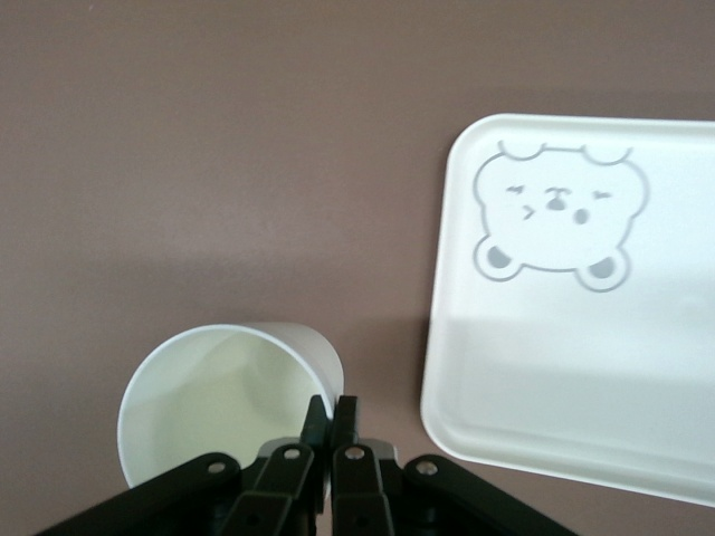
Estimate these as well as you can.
Say the depth of the point at (165, 260).

In this image, the depth of the point at (165, 260) is roughly 33.4 centimeters.

how far is the tray near (580, 370) from the point at (167, 25) in real life

distance from the point at (167, 25) to the tray near (580, 370) is roughly 38.6 centimeters

closer one? the point at (183, 340) / the point at (610, 497)

Measured from the camera, the closer of the point at (183, 340) and the point at (610, 497) is the point at (183, 340).

depth from camera for the point at (167, 25)

The camera is separated from the point at (167, 25) by 32.9 centimeters.

Please report the distance between the lens and the tray near (580, 370).

The tray near (580, 370) is at a depth of 27.1 centimeters.

Please report the distance between the lens and the point at (615, 338).

From where the picture was taken, the point at (615, 338) is about 26.7 centimeters away.

how far the point at (610, 497) from the point at (615, 338)

A straight line from the point at (610, 497) to the point at (615, 338) would be 10.1 centimeters long.

i need the depth for the point at (587, 245)

Judging by eye, the point at (587, 245) is 26.9 centimeters from the camera.

